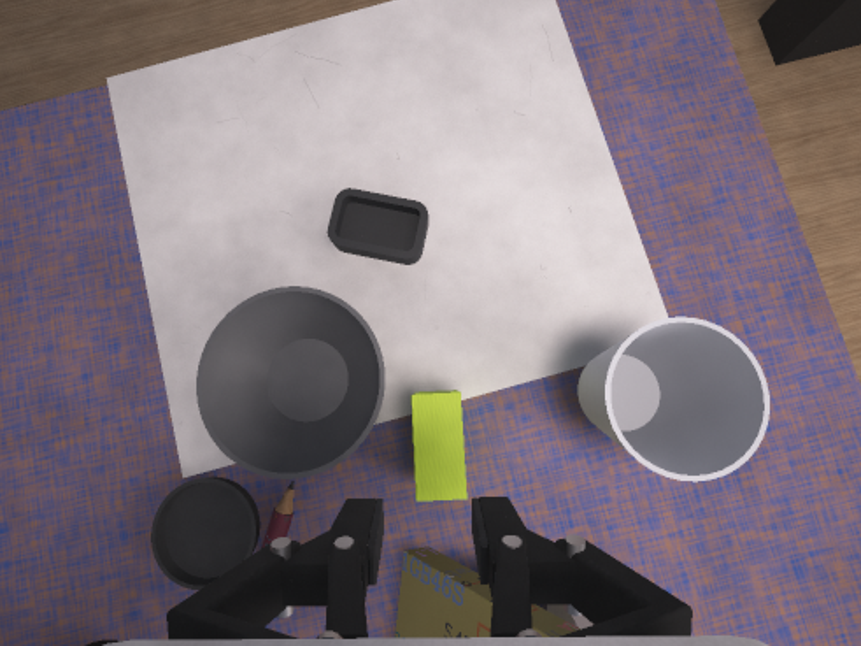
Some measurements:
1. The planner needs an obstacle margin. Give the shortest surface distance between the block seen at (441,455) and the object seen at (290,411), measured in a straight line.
2 centimetres
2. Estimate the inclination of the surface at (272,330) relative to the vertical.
37°
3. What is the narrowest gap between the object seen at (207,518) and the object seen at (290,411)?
4 centimetres
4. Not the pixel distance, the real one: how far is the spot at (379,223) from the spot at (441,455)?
18 centimetres
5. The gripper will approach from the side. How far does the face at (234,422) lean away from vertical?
33°
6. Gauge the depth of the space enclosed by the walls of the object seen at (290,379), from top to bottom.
4 centimetres
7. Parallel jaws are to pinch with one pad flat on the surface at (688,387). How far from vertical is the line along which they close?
82°
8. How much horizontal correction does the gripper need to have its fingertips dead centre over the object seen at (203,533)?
18 centimetres
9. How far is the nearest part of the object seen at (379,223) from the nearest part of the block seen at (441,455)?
10 centimetres
